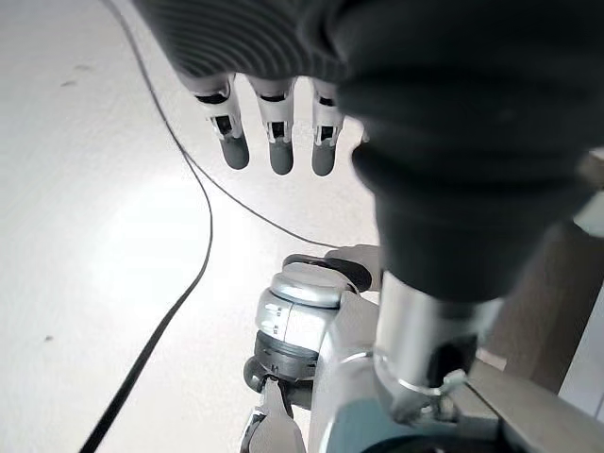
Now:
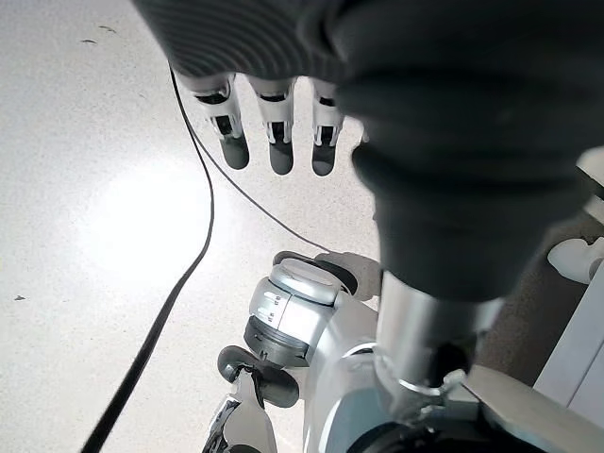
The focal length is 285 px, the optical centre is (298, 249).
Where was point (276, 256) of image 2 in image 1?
[285, 260]
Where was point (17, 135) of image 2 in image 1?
[18, 184]
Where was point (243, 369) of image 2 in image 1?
[269, 378]
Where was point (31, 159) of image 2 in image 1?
[35, 205]
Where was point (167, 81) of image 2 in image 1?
[151, 109]
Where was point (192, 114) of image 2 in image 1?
[178, 134]
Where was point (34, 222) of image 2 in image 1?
[47, 264]
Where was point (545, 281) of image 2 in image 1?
[570, 243]
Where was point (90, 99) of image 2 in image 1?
[79, 138]
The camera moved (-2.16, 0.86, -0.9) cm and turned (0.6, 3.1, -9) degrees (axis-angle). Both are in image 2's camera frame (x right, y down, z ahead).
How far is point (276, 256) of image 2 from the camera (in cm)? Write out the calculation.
Same point in image 1: (285, 260)
Lens distortion: small
Without the rotation = (285, 260) rotated by (-0.6, -3.1, 9) degrees = (268, 260)
Disparity in x = 268 - 276 = -8 px, too small to triangulate
Depth ≈ 64.0 cm
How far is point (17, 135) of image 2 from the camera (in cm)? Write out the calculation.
Same point in image 1: (18, 184)
Lens distortion: small
Without the rotation = (18, 184) rotated by (-0.6, -3.1, 9) degrees = (2, 137)
Disparity in x = 2 - 17 = -15 px
Pixels from centre = 2 - 298 = -296 px
Depth = (focal length × move right - pixels from centre × move ahead) / disparity = (285 × (-2.16) - (-296) × (-0.9)) / (-15) = (-615.6 - 266.4) / (-15) = -882 / (-15) = 58.8 cm
